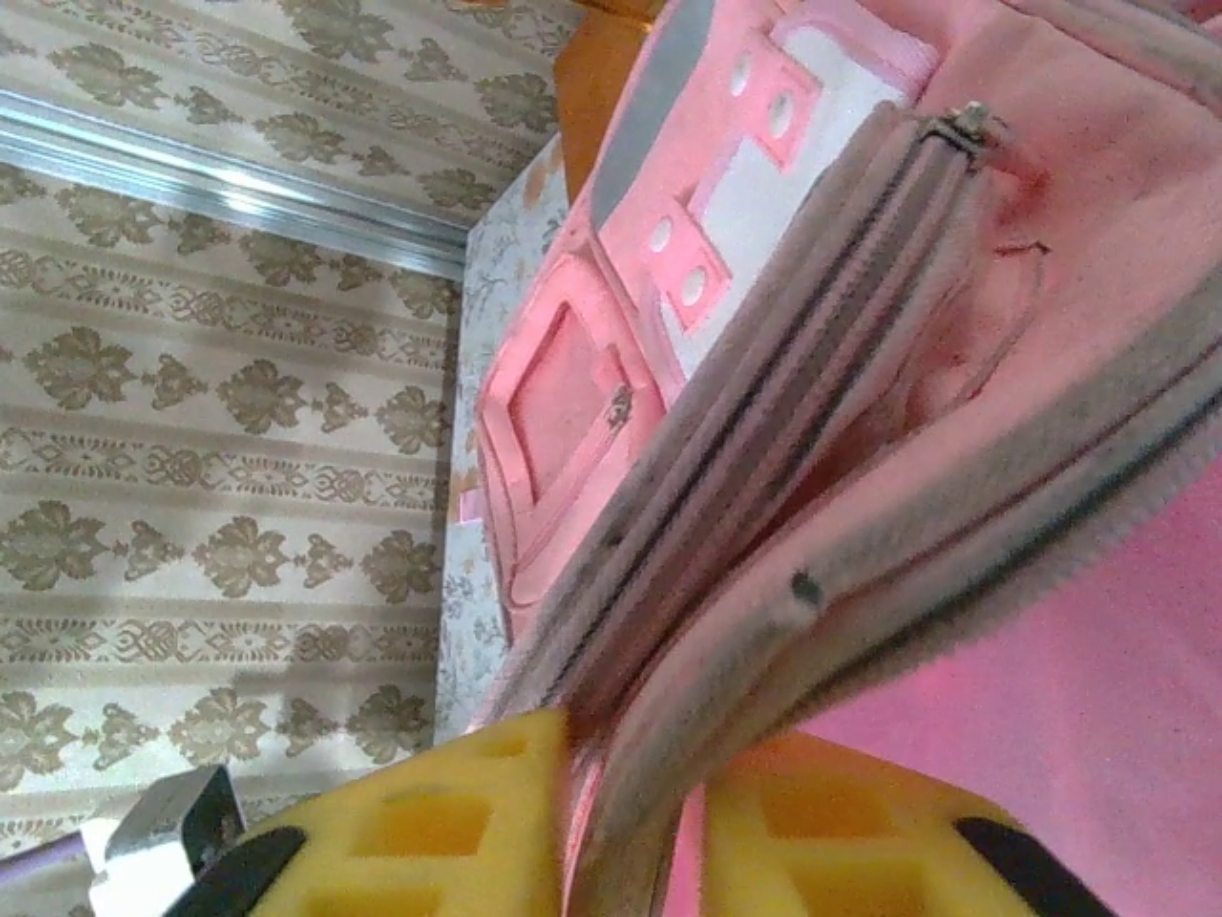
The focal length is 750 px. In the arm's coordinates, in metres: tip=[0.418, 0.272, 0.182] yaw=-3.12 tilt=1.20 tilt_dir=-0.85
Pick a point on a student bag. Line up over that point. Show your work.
Student bag: pixel (823, 556)
Spot straight below the gripper: (1138, 726)
Error right in the image ≈ 0.039 m, ignoring height (the point only appears left of the landing spot because of the viewpoint)
Error up in the image ≈ 0.015 m
Image right, in the arm's axes = (cos(yaw), sin(yaw)) = (cos(-3.12), sin(-3.12)) = (-1.000, -0.022)
Image up, in the arm's axes = (-sin(yaw), cos(yaw)) = (0.022, -1.000)
Move = error right × image right + error up × image up = 0.039 × (-1.000, -0.022) + 0.015 × (0.022, -1.000) = (-0.039, -0.016) m
New position = tip + move = (0.418, 0.272) + (-0.039, -0.016) = (0.379, 0.256) m
Length of the move = √((-0.039)² + (-0.016)²) = 0.042 m
Lined up already (within 0.02 m)? 0.042 ≥ 0.02, so no
